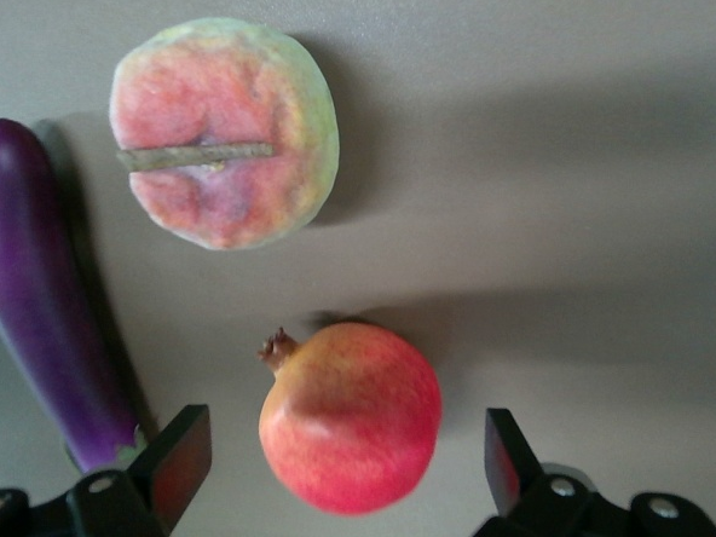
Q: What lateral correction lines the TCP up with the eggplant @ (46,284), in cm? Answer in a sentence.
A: The left/right displacement of the eggplant @ (46,284) relative to the tool tip is 15.7 cm to the left.
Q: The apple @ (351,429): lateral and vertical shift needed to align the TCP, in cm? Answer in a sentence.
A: For the TCP to aim directly at the apple @ (351,429), the required in-plane correction is 0.1 cm to the left and 0.6 cm down.
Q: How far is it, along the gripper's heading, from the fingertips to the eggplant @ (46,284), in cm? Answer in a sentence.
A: Ignoring sideways offset, the eggplant @ (46,284) is ahead of the fingertips along the gripper's pointing direction by 7.4 cm.
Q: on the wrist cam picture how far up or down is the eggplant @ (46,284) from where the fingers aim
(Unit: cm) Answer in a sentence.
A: The vertical component of the eggplant @ (46,284)'s offset from the gripper axis, in the wrist image, is 3.4 cm up.
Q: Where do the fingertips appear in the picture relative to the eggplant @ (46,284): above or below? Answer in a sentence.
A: In the picture, the fingertips are below the eggplant @ (46,284).
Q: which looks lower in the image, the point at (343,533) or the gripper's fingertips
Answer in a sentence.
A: The point at (343,533) is lower in the image.
